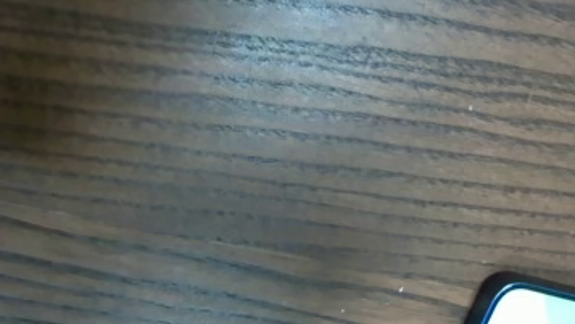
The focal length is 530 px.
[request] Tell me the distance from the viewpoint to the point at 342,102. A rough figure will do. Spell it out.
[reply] six inches
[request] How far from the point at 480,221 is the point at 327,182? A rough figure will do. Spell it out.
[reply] two inches
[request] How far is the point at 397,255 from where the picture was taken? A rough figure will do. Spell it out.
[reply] six inches
